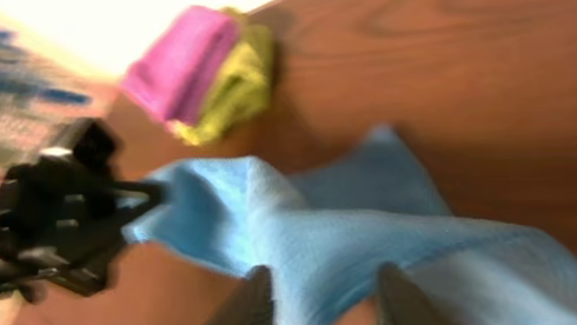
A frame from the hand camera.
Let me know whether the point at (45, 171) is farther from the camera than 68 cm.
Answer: nope
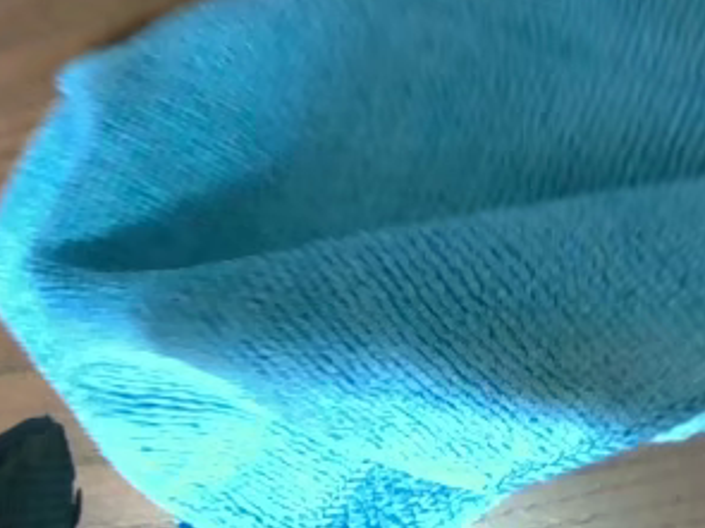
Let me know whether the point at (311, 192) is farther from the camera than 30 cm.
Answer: nope
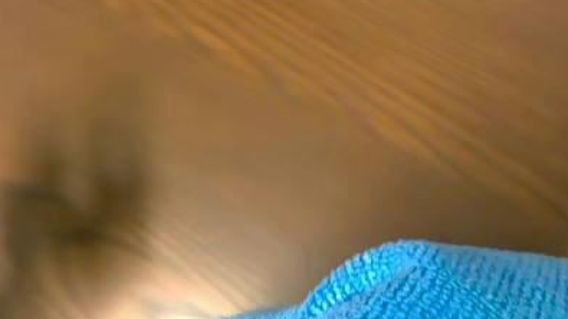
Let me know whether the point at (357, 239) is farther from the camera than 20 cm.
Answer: yep
